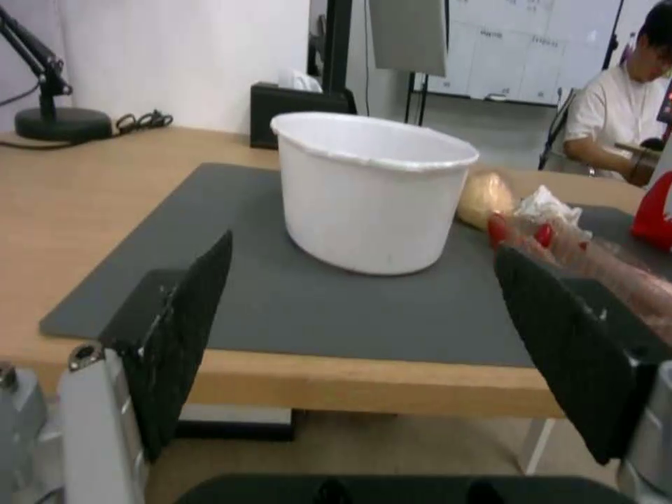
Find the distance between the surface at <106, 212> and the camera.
15.7 in

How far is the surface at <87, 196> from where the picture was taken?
16.9 in

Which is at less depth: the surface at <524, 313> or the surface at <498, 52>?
the surface at <524, 313>

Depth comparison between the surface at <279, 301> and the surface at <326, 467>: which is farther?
the surface at <326, 467>

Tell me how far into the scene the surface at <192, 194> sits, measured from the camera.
18.4 in

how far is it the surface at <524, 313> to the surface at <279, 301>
8.7 in

